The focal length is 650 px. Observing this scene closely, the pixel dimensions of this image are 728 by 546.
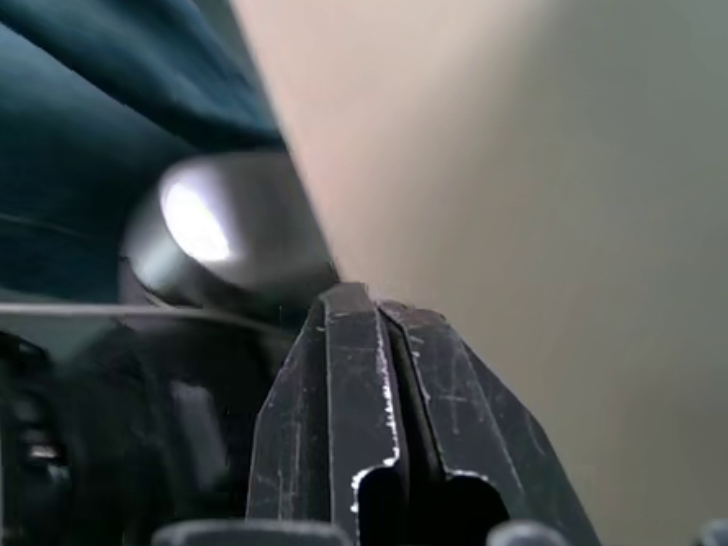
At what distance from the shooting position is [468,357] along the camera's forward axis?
7.6 centimetres

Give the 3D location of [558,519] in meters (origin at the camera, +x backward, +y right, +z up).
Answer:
(-0.059, 0.018, -0.022)

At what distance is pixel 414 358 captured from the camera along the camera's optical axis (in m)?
0.073

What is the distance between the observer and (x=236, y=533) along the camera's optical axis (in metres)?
0.050

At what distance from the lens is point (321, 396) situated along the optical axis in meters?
0.069

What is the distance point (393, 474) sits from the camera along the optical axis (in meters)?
0.061

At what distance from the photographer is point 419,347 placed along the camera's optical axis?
75 mm

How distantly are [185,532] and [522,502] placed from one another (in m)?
0.030

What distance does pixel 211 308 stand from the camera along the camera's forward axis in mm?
328

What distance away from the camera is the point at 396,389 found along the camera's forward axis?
0.069 m

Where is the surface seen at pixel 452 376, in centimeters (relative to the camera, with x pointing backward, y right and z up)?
(-7.1, 1.0, -1.1)

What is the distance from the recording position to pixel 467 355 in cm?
7.5

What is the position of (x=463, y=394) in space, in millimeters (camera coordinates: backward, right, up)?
(-69, 11, -13)
